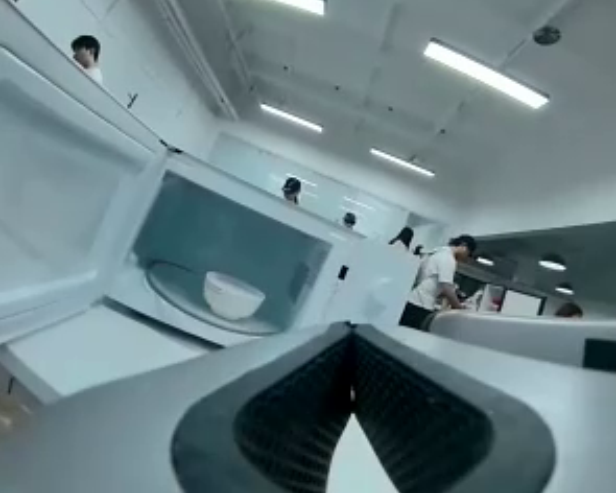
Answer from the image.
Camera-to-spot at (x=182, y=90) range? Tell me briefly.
About 15.3 feet.
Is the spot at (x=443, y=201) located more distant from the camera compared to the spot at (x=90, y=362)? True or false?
True
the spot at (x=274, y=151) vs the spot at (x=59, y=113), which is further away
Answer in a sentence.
The spot at (x=274, y=151) is further.
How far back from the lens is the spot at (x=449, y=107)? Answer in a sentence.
I'd estimate 13.2 feet.
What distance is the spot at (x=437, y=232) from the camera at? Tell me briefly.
18.4 feet, roughly.
